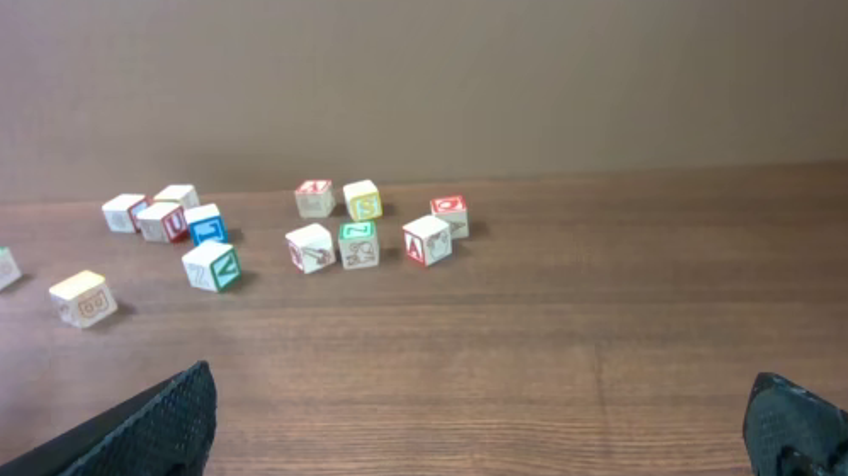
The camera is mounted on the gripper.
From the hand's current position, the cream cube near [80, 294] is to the left.
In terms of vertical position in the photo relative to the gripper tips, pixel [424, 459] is further down.
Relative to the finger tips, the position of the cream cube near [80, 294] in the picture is higher.
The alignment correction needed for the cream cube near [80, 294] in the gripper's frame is 12 inches left and 7 inches down.
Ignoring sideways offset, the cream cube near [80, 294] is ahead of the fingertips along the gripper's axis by 11 inches.
